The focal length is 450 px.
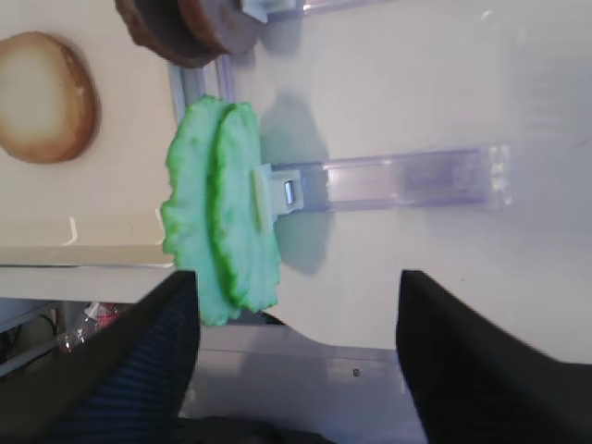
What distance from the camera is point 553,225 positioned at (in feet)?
0.865

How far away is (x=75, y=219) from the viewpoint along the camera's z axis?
1.181 ft

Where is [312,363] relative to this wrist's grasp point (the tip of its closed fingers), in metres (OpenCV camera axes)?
(0.018, 0.175, 0.461)

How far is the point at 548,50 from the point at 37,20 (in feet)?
1.154

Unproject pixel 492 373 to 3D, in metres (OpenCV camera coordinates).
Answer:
(0.030, 0.026, 0.071)

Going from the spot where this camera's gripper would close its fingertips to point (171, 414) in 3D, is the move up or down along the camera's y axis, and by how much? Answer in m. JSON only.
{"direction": "down", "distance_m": 0.021}

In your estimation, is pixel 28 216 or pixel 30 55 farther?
pixel 28 216

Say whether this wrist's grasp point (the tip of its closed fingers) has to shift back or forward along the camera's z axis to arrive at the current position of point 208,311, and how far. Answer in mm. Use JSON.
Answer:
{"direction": "forward", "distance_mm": 87}

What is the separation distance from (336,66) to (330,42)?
0.015 metres

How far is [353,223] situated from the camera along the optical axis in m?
0.297

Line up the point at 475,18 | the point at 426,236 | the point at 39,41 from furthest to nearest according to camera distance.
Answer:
1. the point at 39,41
2. the point at 426,236
3. the point at 475,18

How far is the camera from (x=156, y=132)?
33.0 cm

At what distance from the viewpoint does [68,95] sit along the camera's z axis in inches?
12.78

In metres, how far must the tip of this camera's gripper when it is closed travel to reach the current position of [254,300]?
0.121

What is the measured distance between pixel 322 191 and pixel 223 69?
0.352 feet

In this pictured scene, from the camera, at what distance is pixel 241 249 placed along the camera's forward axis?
8.75 inches

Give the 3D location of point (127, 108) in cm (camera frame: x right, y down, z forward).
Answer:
(-12.6, -7.3, 33.4)

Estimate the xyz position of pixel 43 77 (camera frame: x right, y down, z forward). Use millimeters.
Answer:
(-183, -94, 327)

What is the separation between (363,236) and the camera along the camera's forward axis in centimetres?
29.7

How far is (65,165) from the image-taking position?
1.164 feet

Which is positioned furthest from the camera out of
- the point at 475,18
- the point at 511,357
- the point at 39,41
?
the point at 39,41

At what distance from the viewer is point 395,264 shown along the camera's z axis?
29.4 centimetres

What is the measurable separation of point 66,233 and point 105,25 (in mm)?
163

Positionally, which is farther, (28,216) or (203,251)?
(28,216)

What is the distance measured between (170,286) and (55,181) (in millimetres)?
303

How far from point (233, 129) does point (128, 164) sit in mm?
144
